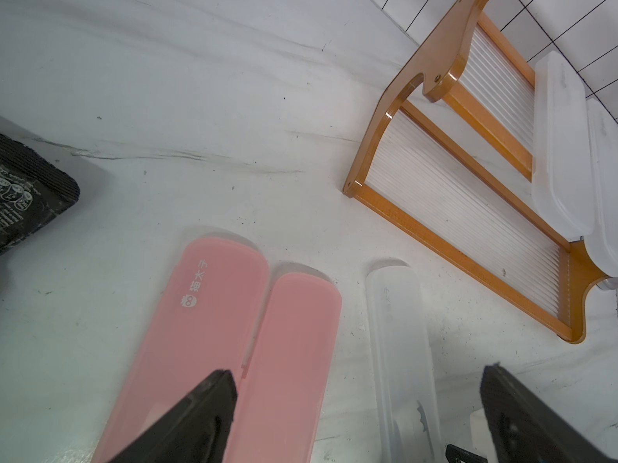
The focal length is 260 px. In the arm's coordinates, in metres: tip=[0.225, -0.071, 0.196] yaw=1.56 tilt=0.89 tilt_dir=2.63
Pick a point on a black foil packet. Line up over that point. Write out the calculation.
Black foil packet: at (41, 191)
Where the gripper would land: (251, 336)
Error right in the image: about -0.151 m
Error up in the image: about 0.096 m
Image right, in the arm's axes = (cos(yaw), sin(yaw)) = (cos(1.56), sin(1.56)) = (0.011, 1.000)
Image up, in the arm's axes = (-sin(yaw), cos(yaw)) = (-1.000, 0.011)
Move = error right * image right + error up * image up = -0.151 * (0.011, 1.000) + 0.096 * (-1.000, 0.011) = (-0.098, -0.150) m
New position = tip + move = (0.225, -0.071) + (-0.098, -0.150) = (0.127, -0.221) m
Length of the move = sqrt((-0.098)^2 + (-0.150)^2) = 0.179 m
Lined up already (within 0.02 m)? 0.179 >= 0.02, so no
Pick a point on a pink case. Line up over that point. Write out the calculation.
Pink case: at (281, 393)
Where the gripper would land: (251, 336)
Error right in the image: about 0.033 m
Error up in the image: about -0.049 m
Image right, in the arm's axes = (cos(yaw), sin(yaw)) = (cos(1.56), sin(1.56)) = (0.011, 1.000)
Image up, in the arm's axes = (-sin(yaw), cos(yaw)) = (-1.000, 0.011)
Move = error right * image right + error up * image up = 0.033 * (0.011, 1.000) + (-0.049) * (-1.000, 0.011) = (0.049, 0.032) m
New position = tip + move = (0.225, -0.071) + (0.049, 0.032) = (0.274, -0.039) m
Length of the move = sqrt(0.049^2 + 0.032^2) = 0.059 m
Lined up already (within 0.02 m)? 0.059 >= 0.02, so no
